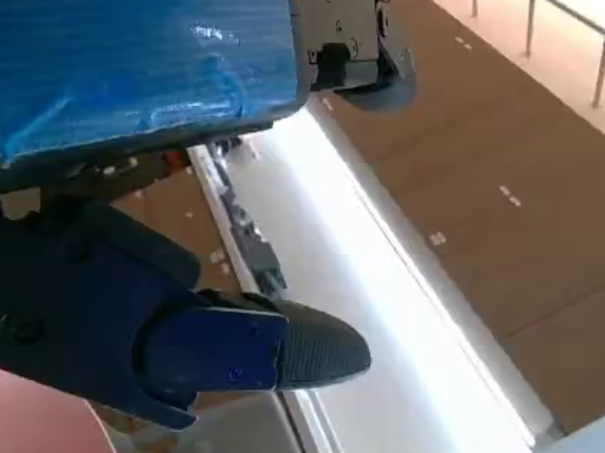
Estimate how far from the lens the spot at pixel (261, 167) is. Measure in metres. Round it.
2.71m

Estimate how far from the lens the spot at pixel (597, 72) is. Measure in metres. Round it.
2.70m

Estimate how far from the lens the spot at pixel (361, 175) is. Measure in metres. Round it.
2.48m

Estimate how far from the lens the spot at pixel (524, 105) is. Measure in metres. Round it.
2.43m

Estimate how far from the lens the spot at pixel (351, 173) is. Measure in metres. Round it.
2.52m

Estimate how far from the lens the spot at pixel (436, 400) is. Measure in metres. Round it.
1.90m

